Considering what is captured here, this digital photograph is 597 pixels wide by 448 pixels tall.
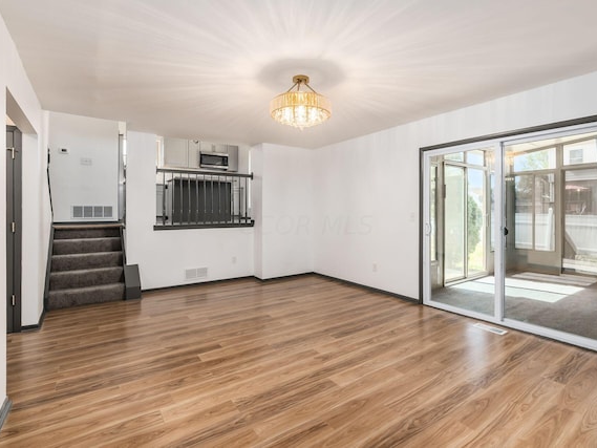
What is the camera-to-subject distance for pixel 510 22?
2.06 m

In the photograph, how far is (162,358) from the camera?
2804 mm

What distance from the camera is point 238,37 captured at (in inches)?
89.1

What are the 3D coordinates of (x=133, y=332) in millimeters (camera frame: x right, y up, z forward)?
(-1731, -1138, 3418)

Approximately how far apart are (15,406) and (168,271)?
10.4 ft

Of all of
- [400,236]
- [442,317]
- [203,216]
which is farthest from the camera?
[203,216]

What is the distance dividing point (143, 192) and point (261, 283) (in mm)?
2411

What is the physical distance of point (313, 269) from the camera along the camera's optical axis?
6.44 m

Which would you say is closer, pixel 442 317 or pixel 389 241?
pixel 442 317

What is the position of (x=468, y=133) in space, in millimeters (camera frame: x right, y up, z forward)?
(2022, 1071, 3769)

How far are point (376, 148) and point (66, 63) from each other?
3848mm

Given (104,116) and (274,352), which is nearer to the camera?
(274,352)

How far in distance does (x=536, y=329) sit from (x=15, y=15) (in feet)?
16.4

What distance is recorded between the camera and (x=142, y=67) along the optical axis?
2755mm

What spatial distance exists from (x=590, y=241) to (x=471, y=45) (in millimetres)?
2263

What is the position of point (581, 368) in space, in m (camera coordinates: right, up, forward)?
(2.28, -1.17, 2.54)

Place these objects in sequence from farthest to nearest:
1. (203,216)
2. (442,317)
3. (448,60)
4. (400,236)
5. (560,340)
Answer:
1. (203,216)
2. (400,236)
3. (442,317)
4. (560,340)
5. (448,60)

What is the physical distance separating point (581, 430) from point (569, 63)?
273cm

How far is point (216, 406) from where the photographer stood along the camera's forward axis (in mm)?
2116

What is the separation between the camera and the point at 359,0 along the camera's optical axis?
1.87m

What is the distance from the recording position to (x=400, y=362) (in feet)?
8.84

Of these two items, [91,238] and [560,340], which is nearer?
[560,340]

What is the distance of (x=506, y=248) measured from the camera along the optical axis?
354cm
